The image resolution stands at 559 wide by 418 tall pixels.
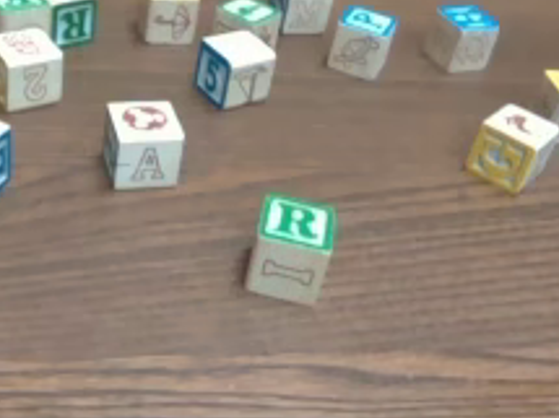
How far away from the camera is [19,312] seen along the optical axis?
0.314 metres

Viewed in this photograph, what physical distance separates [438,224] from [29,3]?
245 mm

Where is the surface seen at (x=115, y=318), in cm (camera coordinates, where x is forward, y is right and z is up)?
(32.4, -6.4, -4.2)

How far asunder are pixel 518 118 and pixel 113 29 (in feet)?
0.781

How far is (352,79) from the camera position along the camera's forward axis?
1.684 feet

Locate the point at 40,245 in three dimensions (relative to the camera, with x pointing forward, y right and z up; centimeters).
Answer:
(34.6, -10.1, -1.5)

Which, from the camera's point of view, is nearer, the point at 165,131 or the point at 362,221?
the point at 165,131

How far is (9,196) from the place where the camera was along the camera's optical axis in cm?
36.6

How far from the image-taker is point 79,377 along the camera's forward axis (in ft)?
0.976

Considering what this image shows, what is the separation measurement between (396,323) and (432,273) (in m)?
0.039

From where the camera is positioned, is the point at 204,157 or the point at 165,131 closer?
the point at 165,131

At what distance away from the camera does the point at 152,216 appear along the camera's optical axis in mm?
375

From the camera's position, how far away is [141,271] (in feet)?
1.137

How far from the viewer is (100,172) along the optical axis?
1.289ft

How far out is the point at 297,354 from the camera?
1.084 feet

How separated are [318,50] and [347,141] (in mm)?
100

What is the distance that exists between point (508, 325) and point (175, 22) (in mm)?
256

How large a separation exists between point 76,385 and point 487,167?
249 millimetres

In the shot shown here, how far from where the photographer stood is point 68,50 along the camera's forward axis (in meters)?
0.476

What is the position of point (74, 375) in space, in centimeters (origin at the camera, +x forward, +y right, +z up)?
(29.8, -7.4, -6.0)
